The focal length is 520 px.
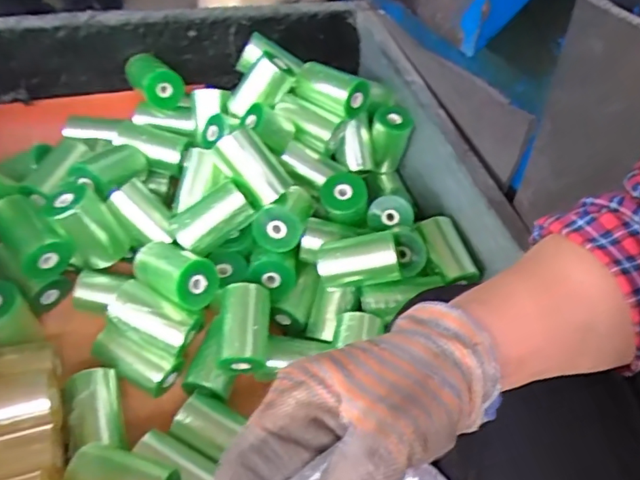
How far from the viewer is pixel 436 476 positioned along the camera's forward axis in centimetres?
20.3

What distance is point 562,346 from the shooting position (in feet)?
0.878

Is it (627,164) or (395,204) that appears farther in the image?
(395,204)

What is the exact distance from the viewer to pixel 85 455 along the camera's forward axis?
1.879 feet

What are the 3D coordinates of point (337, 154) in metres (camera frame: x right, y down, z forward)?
(0.031, -0.147, 0.890)

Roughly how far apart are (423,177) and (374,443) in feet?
2.364

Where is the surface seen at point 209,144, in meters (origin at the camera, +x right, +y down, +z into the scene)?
(-0.174, -0.151, 0.824)

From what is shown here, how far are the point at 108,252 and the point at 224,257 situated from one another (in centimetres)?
16.8

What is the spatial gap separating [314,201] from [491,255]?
11.86 inches

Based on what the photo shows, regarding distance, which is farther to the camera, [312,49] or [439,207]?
[312,49]

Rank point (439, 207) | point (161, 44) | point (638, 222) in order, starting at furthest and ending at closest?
1. point (161, 44)
2. point (439, 207)
3. point (638, 222)

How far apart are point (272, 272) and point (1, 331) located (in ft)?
1.129

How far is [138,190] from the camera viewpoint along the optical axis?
0.763 m

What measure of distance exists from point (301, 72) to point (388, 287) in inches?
14.74

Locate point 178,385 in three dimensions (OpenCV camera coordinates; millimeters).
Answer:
(-190, 196, 704)

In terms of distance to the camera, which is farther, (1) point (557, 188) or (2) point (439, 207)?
(2) point (439, 207)

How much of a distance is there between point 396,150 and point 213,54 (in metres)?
0.379

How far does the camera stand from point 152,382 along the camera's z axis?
0.685 meters

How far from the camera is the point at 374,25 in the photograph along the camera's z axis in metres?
0.973

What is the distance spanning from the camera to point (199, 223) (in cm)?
71.8

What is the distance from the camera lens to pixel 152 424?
68.2 centimetres

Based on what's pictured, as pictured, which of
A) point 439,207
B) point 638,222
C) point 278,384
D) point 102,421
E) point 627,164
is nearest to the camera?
point 278,384

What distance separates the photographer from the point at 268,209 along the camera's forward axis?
71.6cm
